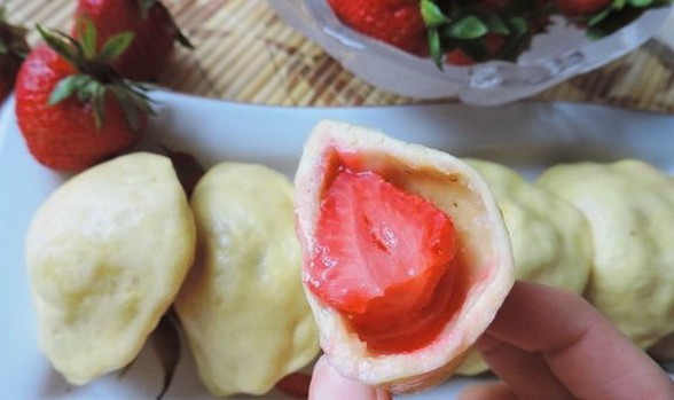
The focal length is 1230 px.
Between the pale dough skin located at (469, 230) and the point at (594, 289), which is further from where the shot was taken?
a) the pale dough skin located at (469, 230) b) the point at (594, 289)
b
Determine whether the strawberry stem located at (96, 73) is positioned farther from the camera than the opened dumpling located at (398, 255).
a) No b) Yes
b
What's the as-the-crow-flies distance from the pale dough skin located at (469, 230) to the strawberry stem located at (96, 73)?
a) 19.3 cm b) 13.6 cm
b
